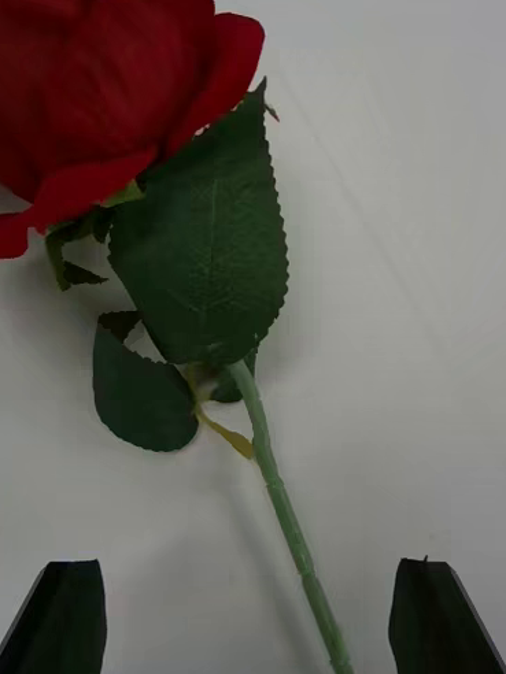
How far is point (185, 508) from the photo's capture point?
0.537 feet

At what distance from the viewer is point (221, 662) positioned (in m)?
0.159

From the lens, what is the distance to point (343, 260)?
20.1 cm

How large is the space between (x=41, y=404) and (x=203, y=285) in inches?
2.47

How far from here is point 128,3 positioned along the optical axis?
106 millimetres

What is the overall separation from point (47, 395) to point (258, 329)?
6.6 cm

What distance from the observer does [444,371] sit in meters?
0.208

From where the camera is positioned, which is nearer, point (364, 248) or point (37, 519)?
point (37, 519)

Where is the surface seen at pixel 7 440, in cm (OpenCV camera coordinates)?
(-6.8, 2.9, 15.0)

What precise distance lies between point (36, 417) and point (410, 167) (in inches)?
6.83

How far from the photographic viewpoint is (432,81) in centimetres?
23.8

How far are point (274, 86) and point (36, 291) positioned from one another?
121mm

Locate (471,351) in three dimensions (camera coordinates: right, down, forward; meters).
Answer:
(0.087, 0.006, 0.215)

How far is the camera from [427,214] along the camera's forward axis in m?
0.221

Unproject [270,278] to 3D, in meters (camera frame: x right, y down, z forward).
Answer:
(0.004, -0.015, 0.136)

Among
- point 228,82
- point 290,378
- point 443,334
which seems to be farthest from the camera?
point 443,334

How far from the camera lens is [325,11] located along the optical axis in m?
0.223

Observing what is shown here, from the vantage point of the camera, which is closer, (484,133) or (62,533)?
(62,533)

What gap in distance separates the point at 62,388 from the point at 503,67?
25.4 cm

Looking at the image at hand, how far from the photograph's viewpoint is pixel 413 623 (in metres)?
0.106

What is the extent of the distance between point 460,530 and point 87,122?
0.181 metres

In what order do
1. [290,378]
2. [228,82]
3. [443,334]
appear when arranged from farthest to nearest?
[443,334], [290,378], [228,82]

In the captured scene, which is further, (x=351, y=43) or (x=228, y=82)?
(x=351, y=43)
